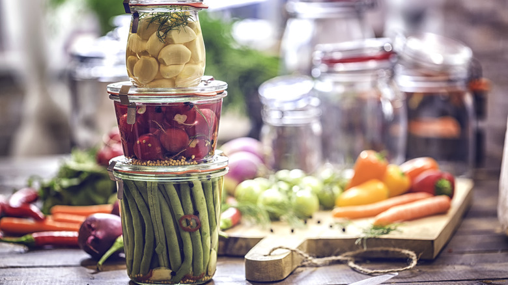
depth to the glass jar lid at (x=169, y=93) (inches) = 33.2
depth to the jar with red cherry tomato at (x=169, y=122) (inches) = 33.4
depth to point (x=170, y=129) (inches) = 33.4
depth to the jar with red lid at (x=359, y=101) (inches) = 47.9
depth to the jute string (inches) = 37.1
depth to the wooden plank (inches) = 37.9
